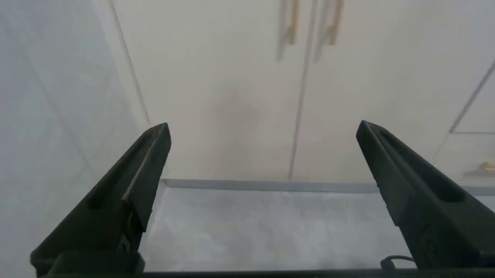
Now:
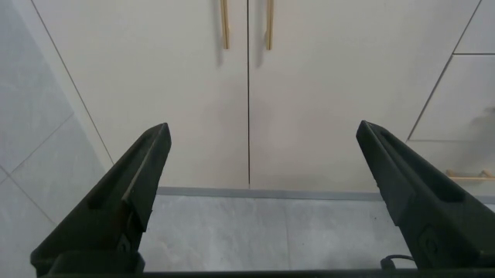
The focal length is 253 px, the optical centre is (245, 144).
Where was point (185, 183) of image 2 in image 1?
[228, 176]
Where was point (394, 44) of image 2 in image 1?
[446, 39]
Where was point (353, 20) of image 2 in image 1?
[410, 17]
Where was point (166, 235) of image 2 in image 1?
[209, 226]
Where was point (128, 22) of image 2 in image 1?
[199, 17]
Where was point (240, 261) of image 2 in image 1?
[284, 250]
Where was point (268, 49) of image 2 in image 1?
[331, 43]
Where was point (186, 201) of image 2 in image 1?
[224, 195]
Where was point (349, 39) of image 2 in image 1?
[404, 35]
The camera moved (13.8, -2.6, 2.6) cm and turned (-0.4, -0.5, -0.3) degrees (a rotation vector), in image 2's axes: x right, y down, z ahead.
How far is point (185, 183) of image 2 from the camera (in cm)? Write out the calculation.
In image 1: (228, 176)
Lens distortion: small
Corrected for the turn = (228, 176) rotated by (0.4, 0.5, 0.3) degrees = (230, 174)
Disparity in x = 230 - 185 = 45 px
Pixels from centre = 230 - 245 = -15 px
Depth = (focal length * move right - pixels from centre * move ahead) / disparity = (253 * 13.8 - (-15) * 2.6) / 45 = (3491.4 - (-39)) / 45 = 3530.4 / 45 = 78.5 cm
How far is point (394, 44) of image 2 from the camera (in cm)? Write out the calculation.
In image 1: (446, 39)
Lens distortion: too large to triangulate
Depth ≈ 49.1 cm
